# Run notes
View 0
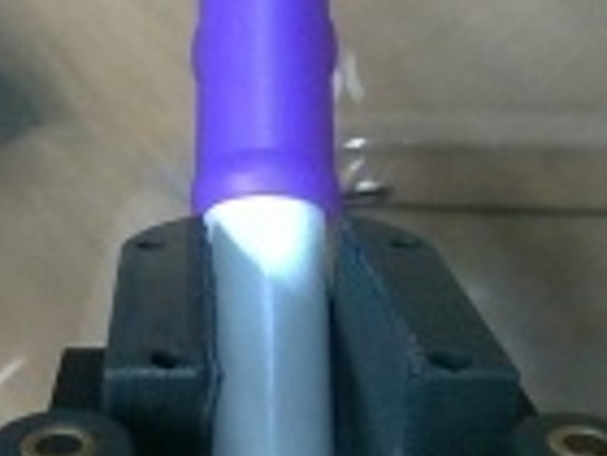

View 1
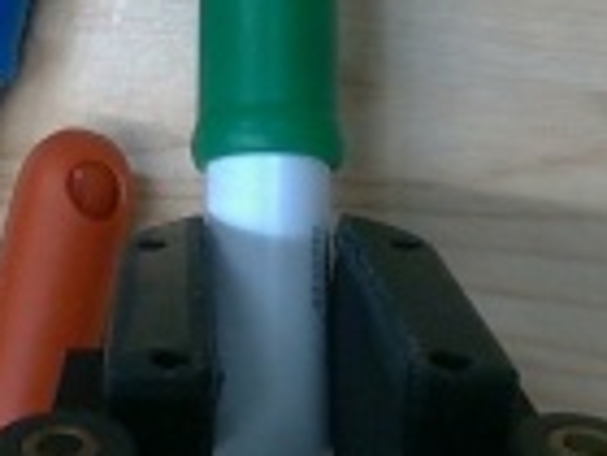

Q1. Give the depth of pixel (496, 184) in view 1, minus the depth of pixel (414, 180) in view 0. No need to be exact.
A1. -7 cm

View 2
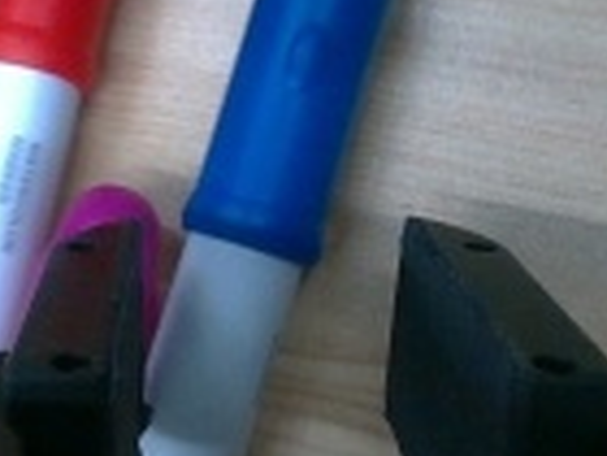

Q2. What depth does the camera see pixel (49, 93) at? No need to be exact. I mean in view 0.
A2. roughly 22 cm

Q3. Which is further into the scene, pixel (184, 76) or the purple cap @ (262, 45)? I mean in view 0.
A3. pixel (184, 76)

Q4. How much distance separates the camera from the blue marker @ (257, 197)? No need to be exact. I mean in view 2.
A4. roughly 11 cm

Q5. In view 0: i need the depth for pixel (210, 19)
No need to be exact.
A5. roughly 13 cm

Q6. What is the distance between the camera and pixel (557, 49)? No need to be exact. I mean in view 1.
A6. roughly 13 cm

